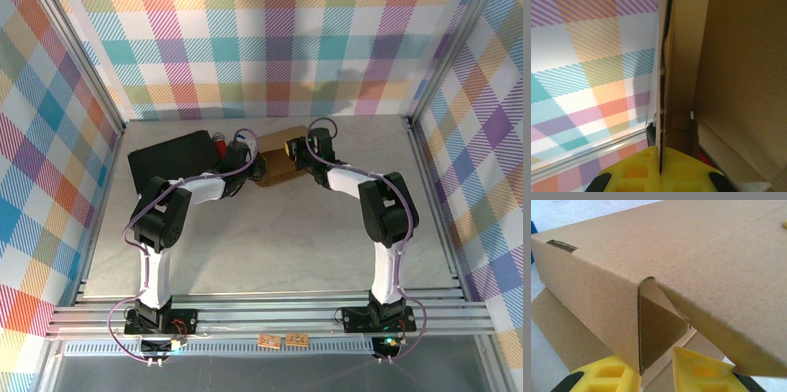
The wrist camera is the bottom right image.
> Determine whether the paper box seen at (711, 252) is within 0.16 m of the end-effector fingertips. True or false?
True
